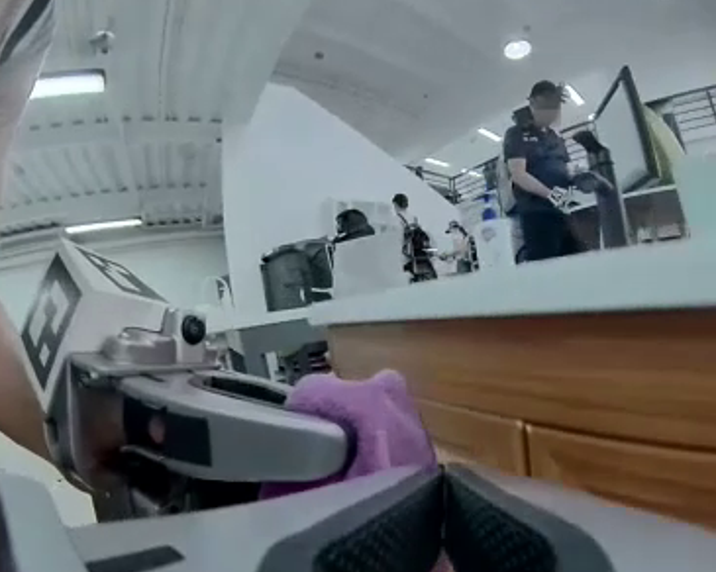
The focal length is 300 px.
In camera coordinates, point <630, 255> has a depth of 94mm.
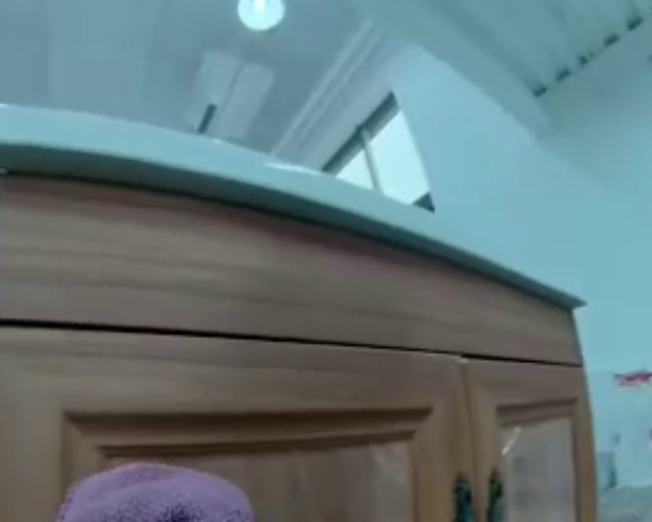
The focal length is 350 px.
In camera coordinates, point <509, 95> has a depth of 2585mm.
